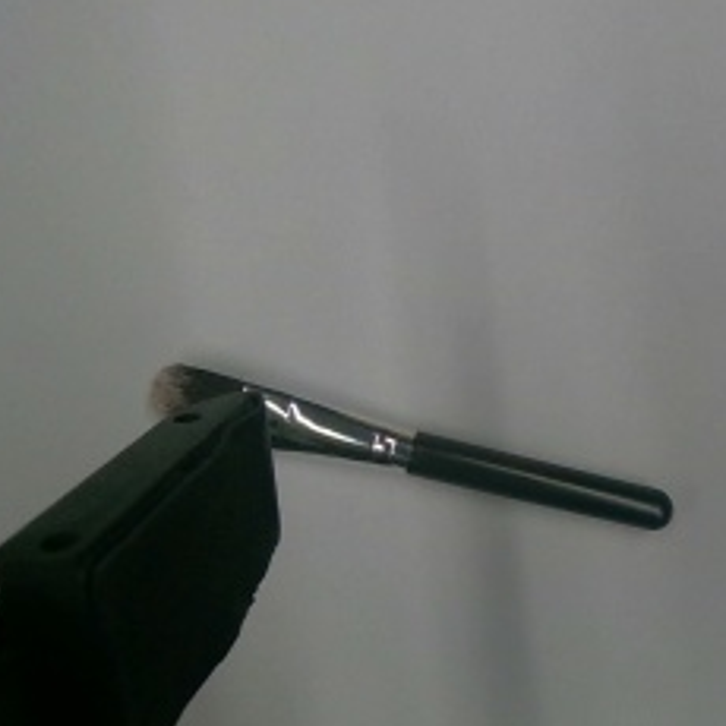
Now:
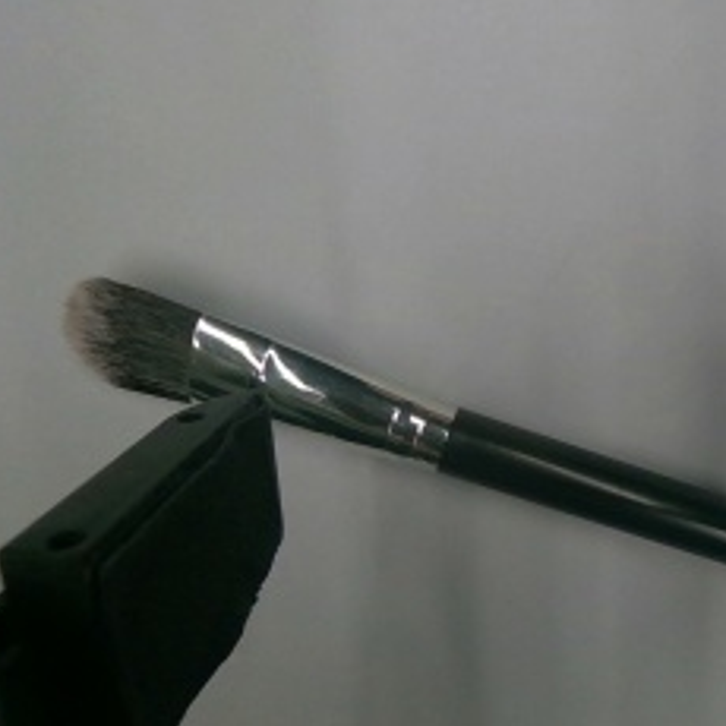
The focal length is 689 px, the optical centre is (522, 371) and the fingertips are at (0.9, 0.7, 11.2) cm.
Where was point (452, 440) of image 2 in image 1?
[416, 451]
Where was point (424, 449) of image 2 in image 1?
[397, 458]
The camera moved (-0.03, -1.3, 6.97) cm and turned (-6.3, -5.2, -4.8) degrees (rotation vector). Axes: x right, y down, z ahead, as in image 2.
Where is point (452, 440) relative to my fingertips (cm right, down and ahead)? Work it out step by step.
Same point in image 1: (416, 451)
Lens distortion: small
With the camera's turn undone = (416, 451) rotated by (6.3, 5.2, 4.8) degrees = (477, 368)
Shift in y = 368 - 440 = -72 px
Pixels from centre = 368 - 371 = -3 px
Depth = (focal length * move down - pixels from centre * move ahead) / shift = (689 * (-1.3) - (-3) * 6.97) / (-72) = (-895.7 - (-20.91)) / (-72) = -874.79 / (-72) = 12.1 cm
Right of the camera = (x - centre x) * depth / focal length = (452 - 522) * 12.1 / 689 = -1.2 cm
Down from the camera = (y - centre y) * depth / focal length = (440 - 371) * 12.1 / 689 = 1.2 cm
From the fingertips = (right, down, depth) - fingertips = (-1.2, 1.2, 12.1) - (0.9, 0.7, 11.2) = (-2.1, 0.5, 0.9) cm
If I closed now, would that point be between the fingertips? maybe
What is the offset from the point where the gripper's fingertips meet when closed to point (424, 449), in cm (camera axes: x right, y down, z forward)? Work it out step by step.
Same point in image 1: (397, 458)
Lens distortion: small
With the camera's turn undone = (397, 458) rotated by (6.3, 5.2, 4.8) degrees = (458, 373)
Shift in y = 373 - 449 = -76 px
Pixels from centre = 373 - 371 = 2 px
Depth = (focal length * move down - pixels from centre * move ahead) / shift = (689 * (-1.3) - 2 * 6.97) / (-76) = (-895.7 - 13.94) / (-76) = -909.64 / (-76) = 12.0 cm
Right of the camera = (x - centre x) * depth / focal length = (424 - 522) * 12.0 / 689 = -1.7 cm
Down from the camera = (y - centre y) * depth / focal length = (449 - 371) * 12.0 / 689 = 1.4 cm
From the fingertips = (right, down, depth) - fingertips = (-1.7, 1.4, 12.0) - (0.9, 0.7, 11.2) = (-2.6, 0.7, 0.8) cm
If I closed now, would that point be between the fingertips? maybe
